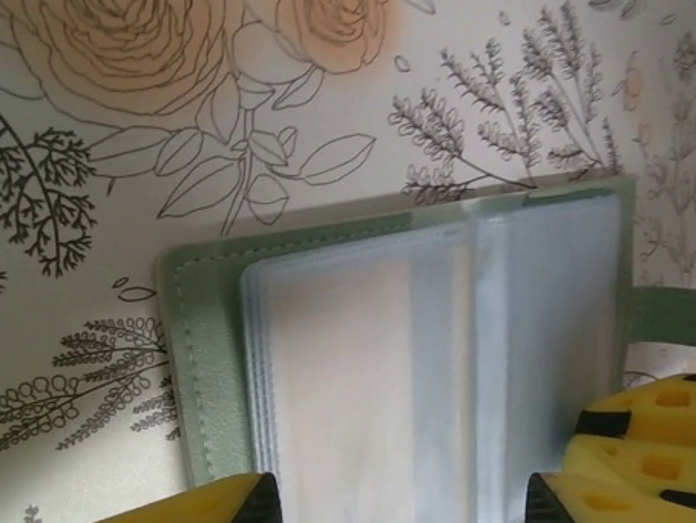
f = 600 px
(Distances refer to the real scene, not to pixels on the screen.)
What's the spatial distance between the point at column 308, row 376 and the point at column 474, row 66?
The direct distance between the point at column 308, row 376 and the point at column 474, row 66 works out to 86 mm.
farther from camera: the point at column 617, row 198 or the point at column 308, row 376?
Comparing the point at column 617, row 198 with the point at column 308, row 376, the object at greater depth is the point at column 617, row 198.
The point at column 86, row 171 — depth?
The z-distance from the camera to the point at column 86, row 171 is 101 mm.
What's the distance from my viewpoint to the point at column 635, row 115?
The point at column 635, row 115 sits 198 mm from the camera.
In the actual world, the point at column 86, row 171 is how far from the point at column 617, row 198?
The distance of the point at column 86, row 171 from the point at column 617, row 198 is about 159 mm.
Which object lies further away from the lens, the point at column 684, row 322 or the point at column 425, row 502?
Between the point at column 684, row 322 and the point at column 425, row 502, the more distant from the lens is the point at column 684, row 322.
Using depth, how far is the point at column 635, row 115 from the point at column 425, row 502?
The distance of the point at column 635, row 115 from the point at column 425, row 502 is about 144 mm.
